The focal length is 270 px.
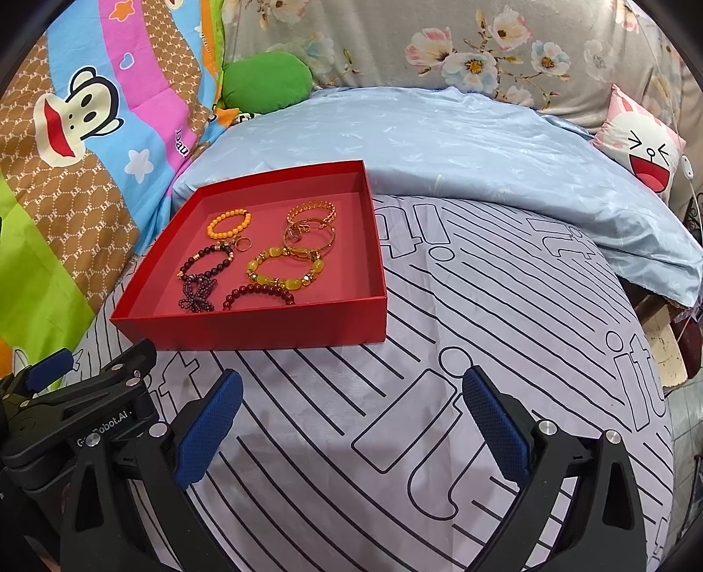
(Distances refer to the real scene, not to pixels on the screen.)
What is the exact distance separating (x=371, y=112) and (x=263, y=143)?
0.309 m

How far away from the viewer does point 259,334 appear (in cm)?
18.3

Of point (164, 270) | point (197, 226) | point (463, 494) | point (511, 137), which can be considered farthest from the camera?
point (511, 137)

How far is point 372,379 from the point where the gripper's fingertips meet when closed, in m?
0.055

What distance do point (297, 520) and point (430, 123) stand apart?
2.204 ft

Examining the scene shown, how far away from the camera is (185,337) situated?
185 mm

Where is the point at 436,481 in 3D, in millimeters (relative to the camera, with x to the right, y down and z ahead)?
(50, 110, 130)

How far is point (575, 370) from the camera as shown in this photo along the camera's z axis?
0.159m

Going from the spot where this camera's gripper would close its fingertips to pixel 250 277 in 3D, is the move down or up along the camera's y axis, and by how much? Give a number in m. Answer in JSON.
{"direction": "up", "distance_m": 0.055}

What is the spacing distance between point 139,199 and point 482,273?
49.2 cm

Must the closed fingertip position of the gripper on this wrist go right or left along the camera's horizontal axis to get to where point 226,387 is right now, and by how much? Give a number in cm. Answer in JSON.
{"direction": "left", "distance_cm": 4.6}

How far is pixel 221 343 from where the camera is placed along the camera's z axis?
0.193m

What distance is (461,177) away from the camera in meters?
0.316

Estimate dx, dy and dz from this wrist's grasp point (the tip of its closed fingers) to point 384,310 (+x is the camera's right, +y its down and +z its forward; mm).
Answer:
(18, -27, 39)

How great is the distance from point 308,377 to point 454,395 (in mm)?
101

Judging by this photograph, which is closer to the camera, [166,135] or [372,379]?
[372,379]

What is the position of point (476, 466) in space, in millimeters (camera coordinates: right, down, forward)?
(77, 105, 131)

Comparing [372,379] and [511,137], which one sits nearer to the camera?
[372,379]

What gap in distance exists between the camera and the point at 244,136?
521mm

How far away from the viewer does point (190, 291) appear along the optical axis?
9.56 inches

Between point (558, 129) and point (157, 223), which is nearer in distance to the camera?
point (157, 223)

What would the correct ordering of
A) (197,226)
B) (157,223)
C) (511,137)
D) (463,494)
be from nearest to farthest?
(463,494) < (197,226) < (157,223) < (511,137)

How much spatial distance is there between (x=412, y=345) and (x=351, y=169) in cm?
24.5

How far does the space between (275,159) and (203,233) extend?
157 millimetres

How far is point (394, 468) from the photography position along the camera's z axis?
13.8 cm

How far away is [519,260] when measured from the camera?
0.808ft

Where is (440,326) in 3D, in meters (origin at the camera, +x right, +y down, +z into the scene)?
(0.069, 0.023, 0.204)
